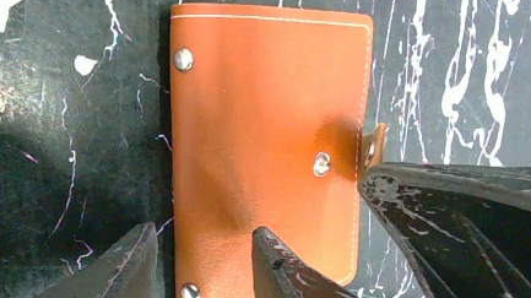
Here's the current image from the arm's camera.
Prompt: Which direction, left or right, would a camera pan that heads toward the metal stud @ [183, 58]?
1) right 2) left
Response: 2

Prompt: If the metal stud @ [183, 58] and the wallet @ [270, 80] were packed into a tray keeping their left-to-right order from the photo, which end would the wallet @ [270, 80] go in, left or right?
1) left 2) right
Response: 2

